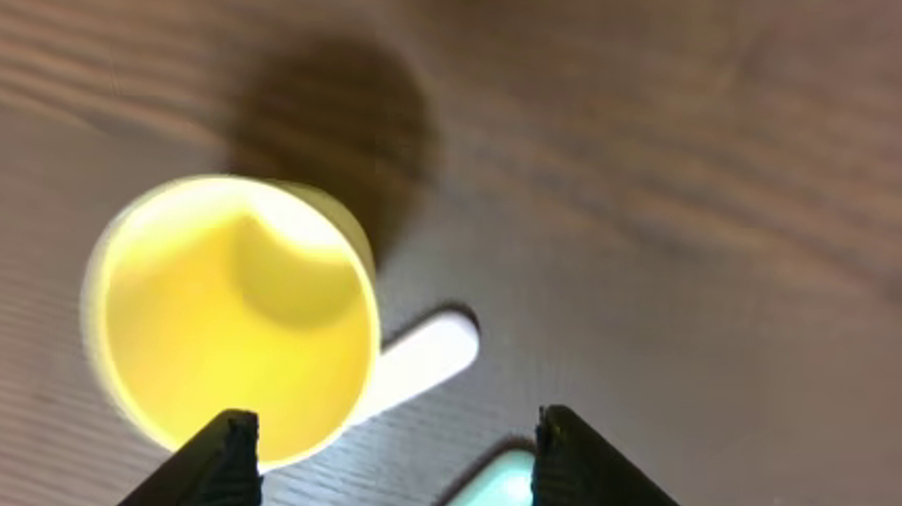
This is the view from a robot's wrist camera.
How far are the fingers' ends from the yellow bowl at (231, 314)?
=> 15.6cm
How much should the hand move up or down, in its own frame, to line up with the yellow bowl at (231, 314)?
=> down 7.0cm
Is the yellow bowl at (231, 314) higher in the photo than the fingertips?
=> yes
